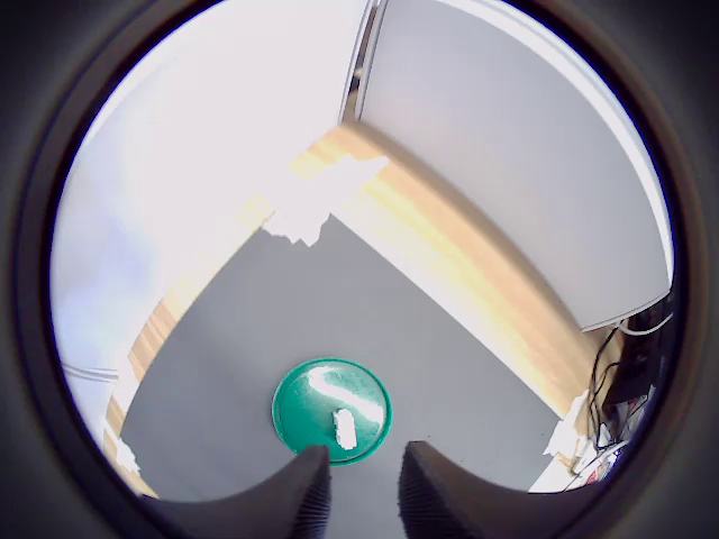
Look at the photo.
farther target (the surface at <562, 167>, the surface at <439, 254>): the surface at <439, 254>
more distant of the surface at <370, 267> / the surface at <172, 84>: the surface at <370, 267>
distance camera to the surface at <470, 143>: 8 in
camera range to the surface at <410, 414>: 9 in
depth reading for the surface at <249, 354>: 8 in
